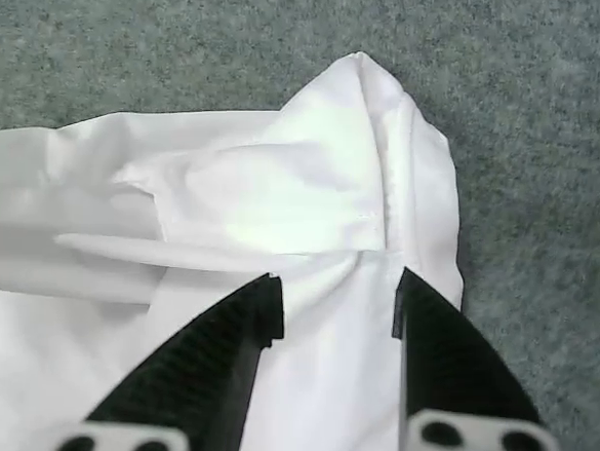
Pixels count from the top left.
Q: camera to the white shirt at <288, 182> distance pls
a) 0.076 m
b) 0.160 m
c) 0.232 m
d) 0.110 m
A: c
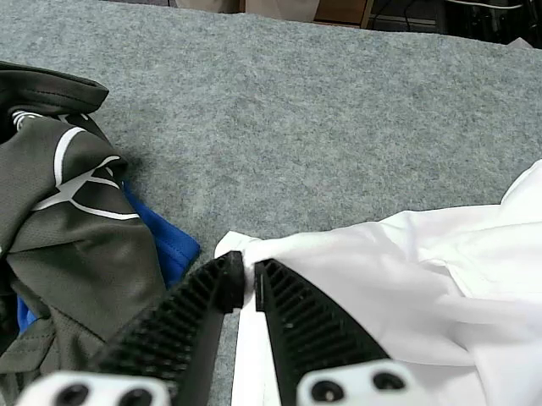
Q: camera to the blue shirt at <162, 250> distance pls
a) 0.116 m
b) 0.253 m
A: b
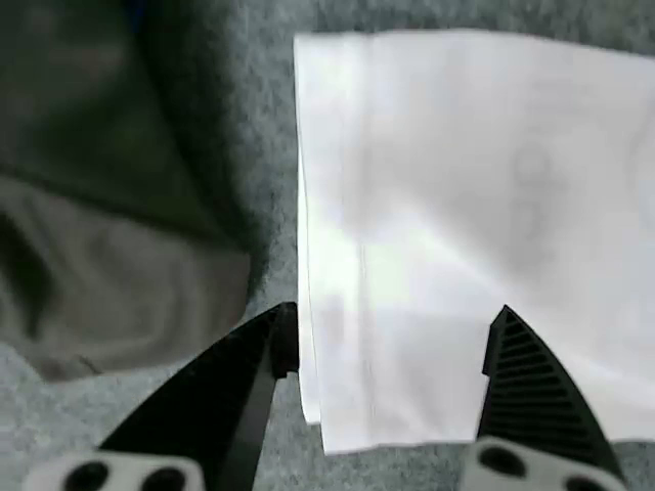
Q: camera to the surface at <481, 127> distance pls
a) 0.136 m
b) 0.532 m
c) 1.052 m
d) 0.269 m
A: a
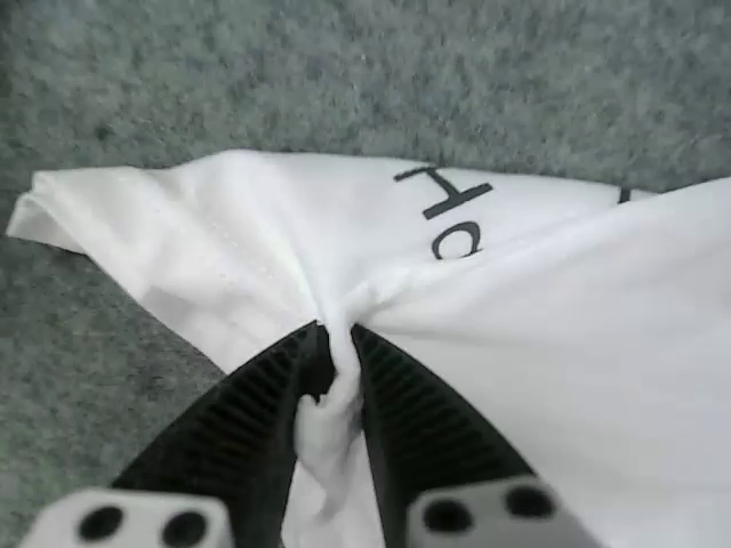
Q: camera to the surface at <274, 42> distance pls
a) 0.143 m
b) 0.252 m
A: a
